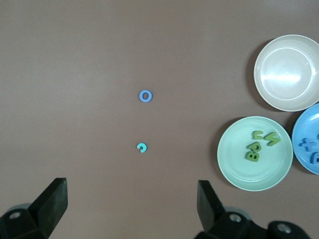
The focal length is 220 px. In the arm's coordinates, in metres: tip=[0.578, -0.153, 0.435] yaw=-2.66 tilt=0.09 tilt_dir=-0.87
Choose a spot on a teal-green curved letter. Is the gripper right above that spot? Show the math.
Teal-green curved letter: pixel (142, 147)
Going straight down, the gripper lands at: (146, 130)
Error right in the picture ≈ -0.013 m
Error up in the picture ≈ -0.049 m
Picture right, in the arm's axes = (cos(yaw), sin(yaw)) = (cos(-2.66), sin(-2.66)) = (-0.886, -0.463)
Picture up, in the arm's axes = (-sin(yaw), cos(yaw)) = (0.463, -0.886)
Move = error right × picture right + error up × picture up = -0.013 × (-0.886, -0.463) + (-0.049) × (0.463, -0.886) = (-0.011, 0.049) m
New position = tip + move = (0.578, -0.153) + (-0.011, 0.049) = (0.567, -0.104) m
Distance to move = √((-0.011)² + 0.049²) = 0.050 m
Lined up (within 0.02 m)? 0.050 ≥ 0.02, so no
